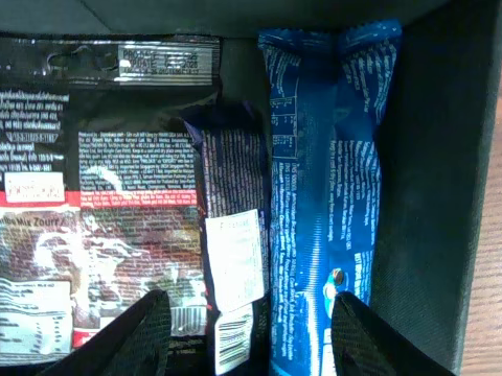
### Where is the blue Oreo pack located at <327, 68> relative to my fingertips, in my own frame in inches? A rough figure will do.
right by 1 inch, then up by 2 inches, then forward by 3 inches

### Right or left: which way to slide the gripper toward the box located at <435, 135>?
right

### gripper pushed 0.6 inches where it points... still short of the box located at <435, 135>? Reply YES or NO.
YES

